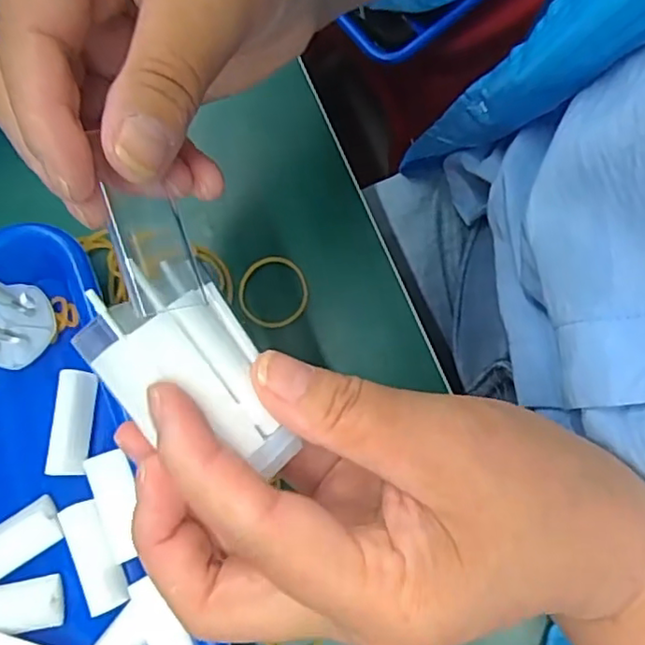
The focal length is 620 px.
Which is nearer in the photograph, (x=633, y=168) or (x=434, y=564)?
(x=434, y=564)

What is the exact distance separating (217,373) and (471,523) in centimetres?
7.6

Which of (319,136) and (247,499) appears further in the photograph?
(319,136)

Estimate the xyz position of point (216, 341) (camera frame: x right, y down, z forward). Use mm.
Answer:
(-29, 5, 171)

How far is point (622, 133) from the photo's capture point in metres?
0.211

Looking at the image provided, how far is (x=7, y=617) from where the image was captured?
261 millimetres

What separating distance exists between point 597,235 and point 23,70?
0.631 feet

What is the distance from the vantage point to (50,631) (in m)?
0.261

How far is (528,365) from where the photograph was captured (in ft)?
0.947

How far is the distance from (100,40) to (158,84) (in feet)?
0.137

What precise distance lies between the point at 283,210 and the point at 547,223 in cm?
14.8

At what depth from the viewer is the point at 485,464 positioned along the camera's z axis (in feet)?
0.506

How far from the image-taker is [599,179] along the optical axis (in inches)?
8.81

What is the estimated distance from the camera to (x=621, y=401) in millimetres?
207

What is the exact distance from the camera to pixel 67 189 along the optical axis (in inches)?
6.27

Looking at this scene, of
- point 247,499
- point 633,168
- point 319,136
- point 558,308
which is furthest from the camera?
point 319,136

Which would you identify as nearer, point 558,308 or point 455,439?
point 455,439

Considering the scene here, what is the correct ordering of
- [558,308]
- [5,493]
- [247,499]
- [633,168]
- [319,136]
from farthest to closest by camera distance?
1. [319,136]
2. [5,493]
3. [558,308]
4. [633,168]
5. [247,499]

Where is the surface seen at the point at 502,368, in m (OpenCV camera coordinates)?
(0.096, 0.025, 0.331)

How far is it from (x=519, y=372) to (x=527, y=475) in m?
0.140

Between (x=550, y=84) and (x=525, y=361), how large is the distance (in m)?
0.122

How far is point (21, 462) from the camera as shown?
0.915ft

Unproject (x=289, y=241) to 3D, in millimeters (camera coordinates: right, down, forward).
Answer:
(-18, -45, 344)
